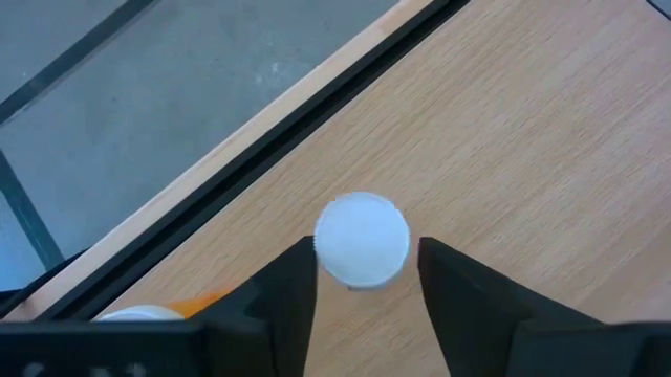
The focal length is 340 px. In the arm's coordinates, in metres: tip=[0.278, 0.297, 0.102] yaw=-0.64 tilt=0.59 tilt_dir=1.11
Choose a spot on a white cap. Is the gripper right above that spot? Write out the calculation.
White cap: at (362, 230)
Spot straight below the gripper: (369, 250)
Gap right in the picture ≈ -0.001 m
Gap up in the picture ≈ 0.004 m
Picture right, in the arm's axes = (cos(yaw), sin(yaw)) = (cos(-0.64), sin(-0.64)) = (0.802, -0.597)
Picture up, in the arm's axes = (-sin(yaw), cos(yaw)) = (0.597, 0.802)
Move = gap right * picture right + gap up * picture up = -0.001 * (0.802, -0.597) + 0.004 * (0.597, 0.802) = (0.002, 0.004) m
Target = tip + move = (0.278, 0.297) + (0.002, 0.004) = (0.280, 0.301) m
Distance to move = sqrt(0.002^2 + 0.004^2) = 0.004 m
Lined up (within 0.02 m)? 0.004 < 0.02, so yes
